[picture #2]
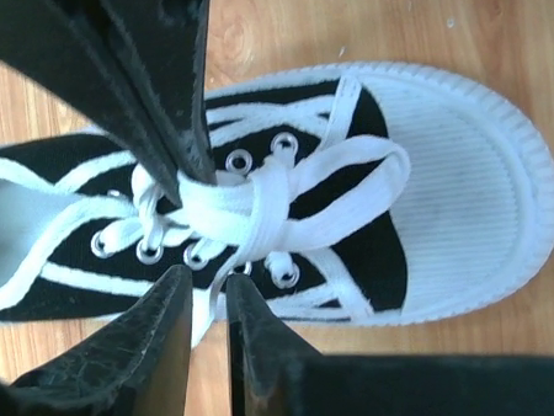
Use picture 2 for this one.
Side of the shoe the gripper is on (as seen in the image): right
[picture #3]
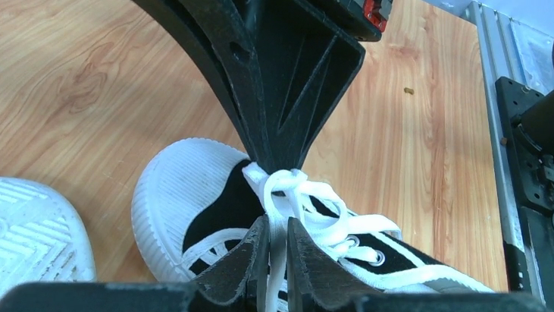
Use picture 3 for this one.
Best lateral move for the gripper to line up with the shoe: left.
